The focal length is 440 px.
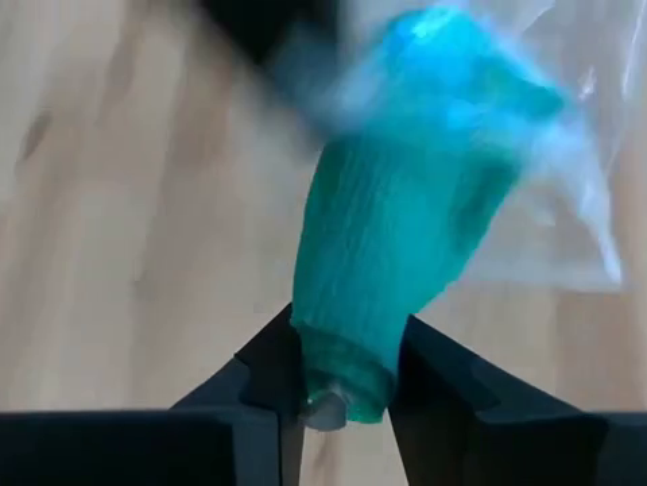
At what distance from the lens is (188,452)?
35mm

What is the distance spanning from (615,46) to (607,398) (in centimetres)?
15.2

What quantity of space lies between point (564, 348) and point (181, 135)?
0.645 ft

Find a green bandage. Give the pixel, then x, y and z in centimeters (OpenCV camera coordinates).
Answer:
(406, 203), at (1.6, -0.8, 8.4)

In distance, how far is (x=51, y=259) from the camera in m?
0.211

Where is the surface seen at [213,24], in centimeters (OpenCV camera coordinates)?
(-1.9, -3.8, 7.4)

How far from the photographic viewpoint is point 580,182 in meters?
0.185

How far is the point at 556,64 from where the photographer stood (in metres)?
0.201

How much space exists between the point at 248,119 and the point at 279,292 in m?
0.089

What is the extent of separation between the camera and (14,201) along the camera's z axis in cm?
22.5

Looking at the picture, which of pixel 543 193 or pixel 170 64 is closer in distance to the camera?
pixel 543 193

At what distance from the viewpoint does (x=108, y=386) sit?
18.9 cm

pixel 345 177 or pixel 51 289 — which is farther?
pixel 51 289

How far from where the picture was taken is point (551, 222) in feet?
0.599

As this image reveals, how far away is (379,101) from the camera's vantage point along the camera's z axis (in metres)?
0.085

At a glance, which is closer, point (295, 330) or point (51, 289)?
point (295, 330)

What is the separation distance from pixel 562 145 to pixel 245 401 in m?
0.184

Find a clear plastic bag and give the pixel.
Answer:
(566,203)

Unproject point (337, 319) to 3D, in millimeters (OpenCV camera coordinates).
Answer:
(2, 13, 78)
